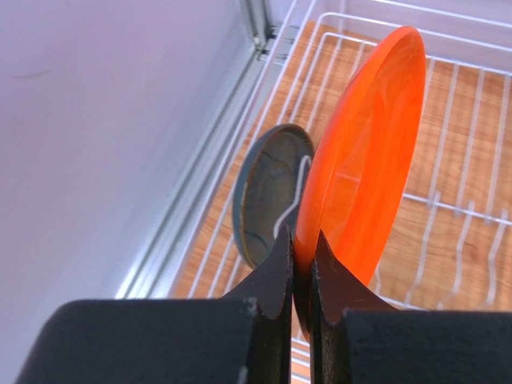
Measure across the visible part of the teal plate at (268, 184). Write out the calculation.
True size ~ 12.5 cm
Edge pixels: (249, 265), (286, 124)
Size in pixels = sqrt((286 - 249)**2 + (265 - 124)**2) = 146 px
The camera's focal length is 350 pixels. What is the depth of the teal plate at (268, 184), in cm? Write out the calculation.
Depth = focal length * true size / size in pixels = 350 * 12.5 / 146 = 30.0 cm
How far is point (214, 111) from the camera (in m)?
0.46
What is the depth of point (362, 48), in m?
0.46
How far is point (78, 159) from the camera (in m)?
0.29
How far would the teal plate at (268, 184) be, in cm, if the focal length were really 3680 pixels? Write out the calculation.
Depth = focal length * true size / size in pixels = 3680 * 12.5 / 146 = 315.1 cm
